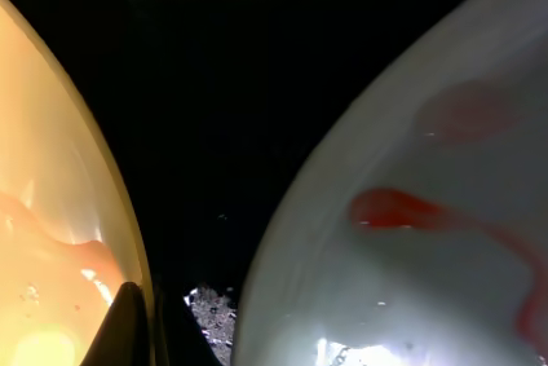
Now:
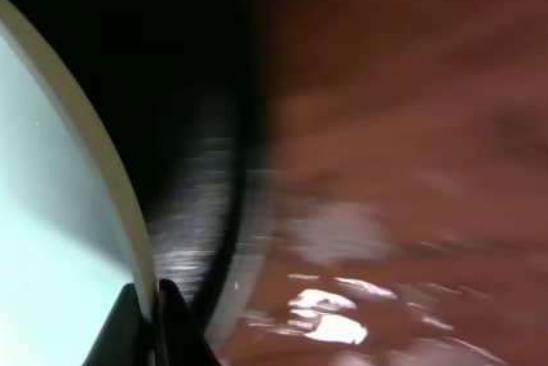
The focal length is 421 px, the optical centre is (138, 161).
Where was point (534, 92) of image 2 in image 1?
out of view
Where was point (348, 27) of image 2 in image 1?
out of view
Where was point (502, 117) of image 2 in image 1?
out of view
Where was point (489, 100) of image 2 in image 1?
out of view
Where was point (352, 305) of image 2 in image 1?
out of view
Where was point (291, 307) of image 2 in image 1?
out of view
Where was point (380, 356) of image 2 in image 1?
out of view
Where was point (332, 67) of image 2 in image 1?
out of view
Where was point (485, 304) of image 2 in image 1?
out of view
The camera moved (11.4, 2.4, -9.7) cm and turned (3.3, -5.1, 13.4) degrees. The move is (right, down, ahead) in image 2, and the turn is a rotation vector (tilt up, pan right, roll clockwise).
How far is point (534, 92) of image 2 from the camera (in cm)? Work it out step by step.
In image 1: out of view, so can't triangulate
Estimated depth ≈ 13.1 cm
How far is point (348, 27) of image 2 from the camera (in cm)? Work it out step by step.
In image 1: out of view, so can't triangulate
Estimated depth ≈ 13.9 cm
